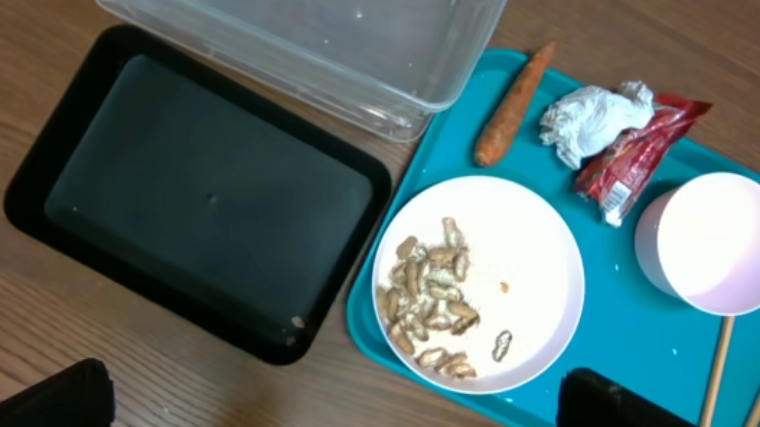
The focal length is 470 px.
Which side of the frame, left or right, would you cut away to lose the orange carrot stick @ (498, 134) while keeping the red shiny snack wrapper @ (613, 181)?
A: left
B: right
A
If I add a logo on one half, which half keeps it off the white tissue @ (584, 120), left or right?
A: right
B: left
B
To shrink the gap between the red shiny snack wrapper @ (613, 181) and the orange carrot stick @ (498, 134), which way in the picture should the red shiny snack wrapper @ (613, 181) be slid, left or right?
A: left
B: right
A
